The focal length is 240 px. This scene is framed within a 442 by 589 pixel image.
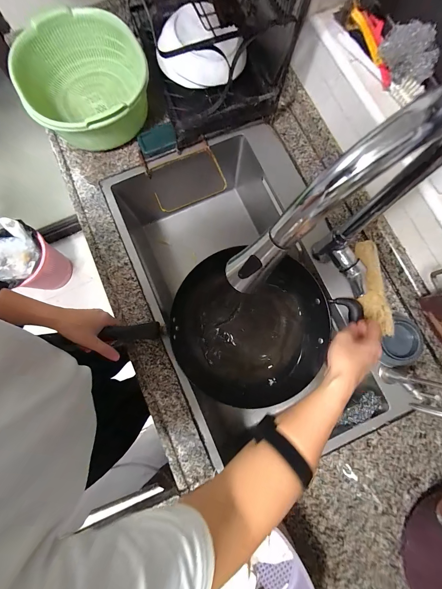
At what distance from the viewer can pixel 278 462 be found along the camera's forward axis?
0.278m

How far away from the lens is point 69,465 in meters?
0.245

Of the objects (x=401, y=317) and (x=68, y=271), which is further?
(x=68, y=271)

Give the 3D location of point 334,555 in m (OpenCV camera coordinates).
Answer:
(0.213, 0.490, 0.453)

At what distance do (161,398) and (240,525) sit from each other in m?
0.297

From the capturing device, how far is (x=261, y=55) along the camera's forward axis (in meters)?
0.584

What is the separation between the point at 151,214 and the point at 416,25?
0.654 m

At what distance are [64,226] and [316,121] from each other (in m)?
1.515

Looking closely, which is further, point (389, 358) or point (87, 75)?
point (87, 75)

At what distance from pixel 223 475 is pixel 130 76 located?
0.863m

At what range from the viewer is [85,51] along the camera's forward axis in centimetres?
58.5

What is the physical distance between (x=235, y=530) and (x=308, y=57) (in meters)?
0.811

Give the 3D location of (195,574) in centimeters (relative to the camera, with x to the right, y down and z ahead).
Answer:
(-2.0, 22.2, 19.0)

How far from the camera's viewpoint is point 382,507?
46.5cm

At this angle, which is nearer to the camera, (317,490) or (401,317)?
(317,490)

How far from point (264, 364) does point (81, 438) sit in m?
0.395

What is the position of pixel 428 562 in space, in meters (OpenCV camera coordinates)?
(0.340, 0.438, 0.397)

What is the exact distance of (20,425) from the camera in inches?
8.69

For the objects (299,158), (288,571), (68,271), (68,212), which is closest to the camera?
(288,571)

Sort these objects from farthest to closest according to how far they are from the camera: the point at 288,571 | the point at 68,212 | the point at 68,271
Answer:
the point at 68,212, the point at 68,271, the point at 288,571

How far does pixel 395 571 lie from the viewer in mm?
448

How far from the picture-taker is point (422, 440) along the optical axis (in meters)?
0.485

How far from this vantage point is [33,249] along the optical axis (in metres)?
1.171
